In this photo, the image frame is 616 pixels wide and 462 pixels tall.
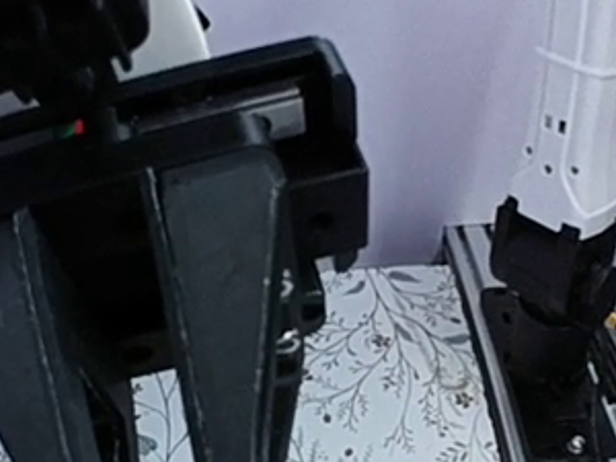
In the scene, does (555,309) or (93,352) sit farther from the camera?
(555,309)

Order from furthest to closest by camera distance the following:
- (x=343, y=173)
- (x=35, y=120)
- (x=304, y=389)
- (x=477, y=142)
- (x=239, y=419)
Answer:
1. (x=477, y=142)
2. (x=304, y=389)
3. (x=343, y=173)
4. (x=35, y=120)
5. (x=239, y=419)

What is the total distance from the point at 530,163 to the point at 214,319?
0.361 m

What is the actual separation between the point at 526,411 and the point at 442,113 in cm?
29.2

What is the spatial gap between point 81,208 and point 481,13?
55.9cm

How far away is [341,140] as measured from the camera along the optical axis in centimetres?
14.2

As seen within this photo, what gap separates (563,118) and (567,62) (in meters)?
0.033

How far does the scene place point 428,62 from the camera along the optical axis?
0.624 metres

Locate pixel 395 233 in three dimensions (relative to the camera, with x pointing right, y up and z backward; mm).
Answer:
(89, -2, -713)

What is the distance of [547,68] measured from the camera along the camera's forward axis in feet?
1.293

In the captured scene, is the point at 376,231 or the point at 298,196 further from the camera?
the point at 376,231

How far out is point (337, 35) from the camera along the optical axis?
2.005ft

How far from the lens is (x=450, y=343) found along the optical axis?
1.863ft

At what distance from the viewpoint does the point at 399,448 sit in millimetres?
475

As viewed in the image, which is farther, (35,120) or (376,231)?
(376,231)

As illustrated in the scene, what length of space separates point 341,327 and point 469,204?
0.202 metres

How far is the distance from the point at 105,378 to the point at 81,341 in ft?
0.042

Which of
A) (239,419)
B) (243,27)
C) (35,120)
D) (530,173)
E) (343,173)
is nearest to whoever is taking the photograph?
(239,419)

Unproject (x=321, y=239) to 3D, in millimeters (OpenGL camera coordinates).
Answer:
(3, -2, -153)

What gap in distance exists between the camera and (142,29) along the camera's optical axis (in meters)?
0.088

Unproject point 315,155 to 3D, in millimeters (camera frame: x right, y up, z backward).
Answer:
(2, 15, -141)

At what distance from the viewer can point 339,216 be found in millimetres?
150

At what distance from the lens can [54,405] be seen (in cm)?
9.8
